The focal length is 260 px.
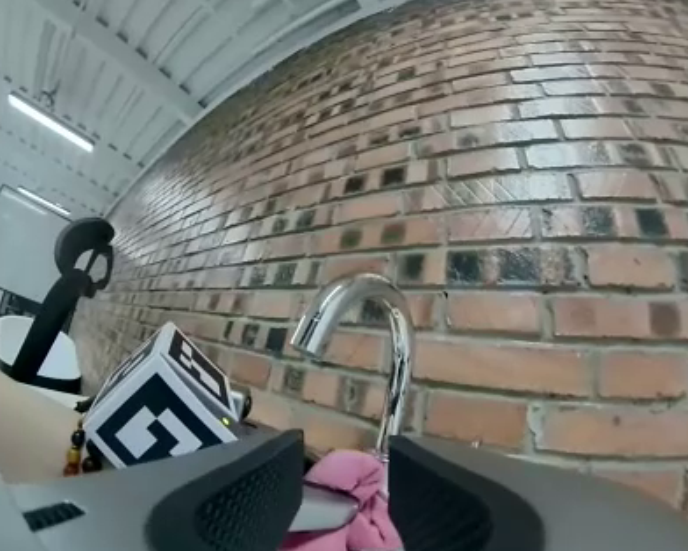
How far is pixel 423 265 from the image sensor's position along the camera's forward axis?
358mm

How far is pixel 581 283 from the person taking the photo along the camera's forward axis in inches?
9.60

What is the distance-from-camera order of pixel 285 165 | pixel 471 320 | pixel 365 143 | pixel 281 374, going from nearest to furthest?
pixel 471 320 < pixel 281 374 < pixel 365 143 < pixel 285 165

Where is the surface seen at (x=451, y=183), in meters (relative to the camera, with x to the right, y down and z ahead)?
(0.167, -0.147, 0.390)

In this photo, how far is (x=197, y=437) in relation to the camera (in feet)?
0.359

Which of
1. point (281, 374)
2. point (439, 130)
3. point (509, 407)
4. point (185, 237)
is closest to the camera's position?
point (509, 407)

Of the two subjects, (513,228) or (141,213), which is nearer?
(513,228)

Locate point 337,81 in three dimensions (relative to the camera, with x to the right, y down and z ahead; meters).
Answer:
(-0.022, -0.614, 0.752)

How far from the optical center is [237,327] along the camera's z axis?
19.87 inches

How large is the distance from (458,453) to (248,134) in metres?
1.116

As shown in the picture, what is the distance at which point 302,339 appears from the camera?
0.516 ft

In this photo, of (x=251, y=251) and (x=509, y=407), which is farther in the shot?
(x=251, y=251)

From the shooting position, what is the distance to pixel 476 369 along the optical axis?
270mm

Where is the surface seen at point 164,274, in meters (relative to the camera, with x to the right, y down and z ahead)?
(-0.624, -0.015, 0.826)

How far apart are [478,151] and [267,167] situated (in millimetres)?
546

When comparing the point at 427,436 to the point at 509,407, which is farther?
the point at 427,436

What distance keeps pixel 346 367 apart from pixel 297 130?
0.675 m

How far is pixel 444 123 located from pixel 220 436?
22.07 inches

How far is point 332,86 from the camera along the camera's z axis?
0.749 meters

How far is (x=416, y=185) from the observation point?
423mm

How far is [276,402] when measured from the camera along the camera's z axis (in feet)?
1.268

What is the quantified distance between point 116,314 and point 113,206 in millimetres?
3001

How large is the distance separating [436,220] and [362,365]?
236 mm
